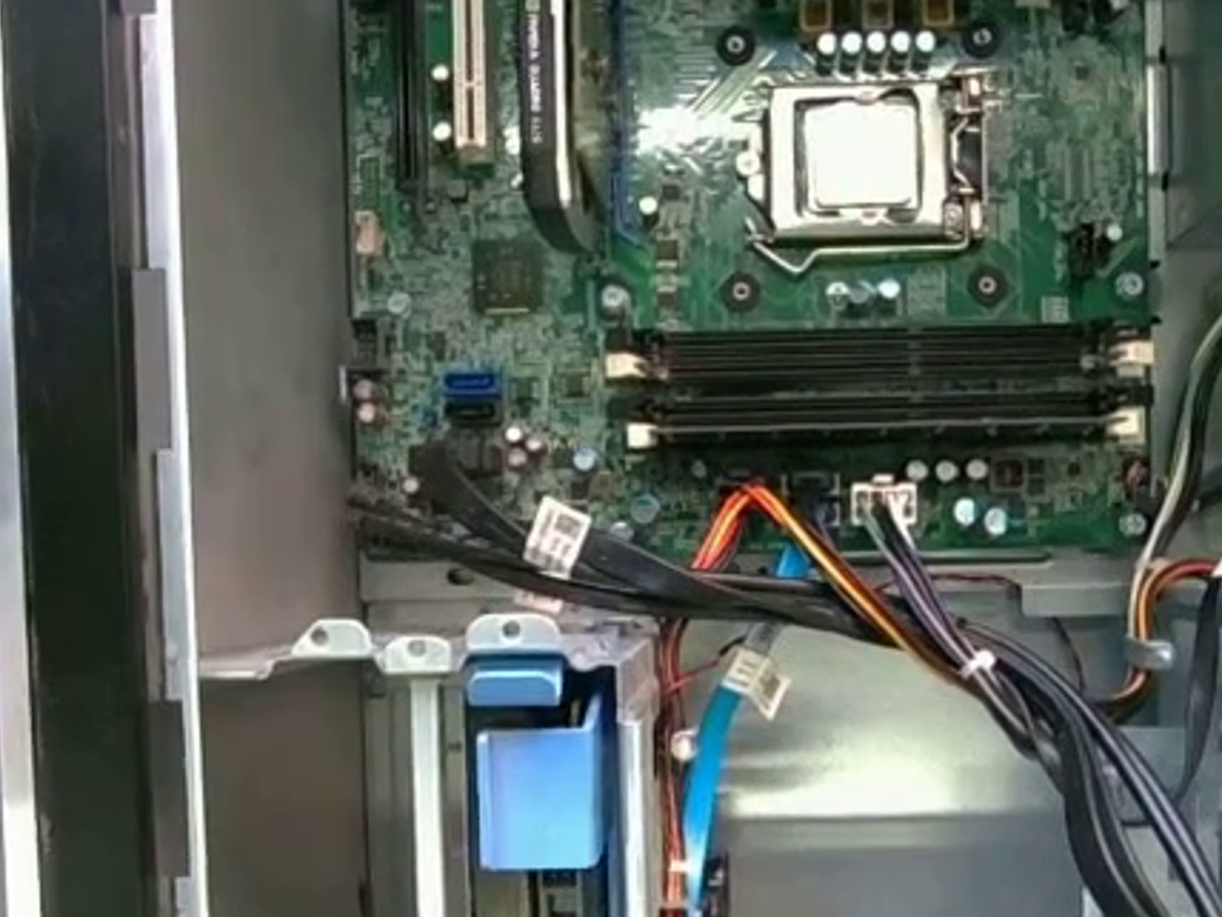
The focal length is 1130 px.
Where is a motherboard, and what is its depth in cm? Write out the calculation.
Location: (735, 192)
Edge pixels: (352, 231), (1146, 231)
Size in the image = 1146 - 352 = 794 px
Real size ≈ 24.2 cm
Distance from the camera = focal length * real size / size in the image = 1130 * 24.2 / 794 = 34.4 cm
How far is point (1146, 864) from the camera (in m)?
0.280
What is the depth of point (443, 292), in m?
0.347
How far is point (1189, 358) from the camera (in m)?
0.351
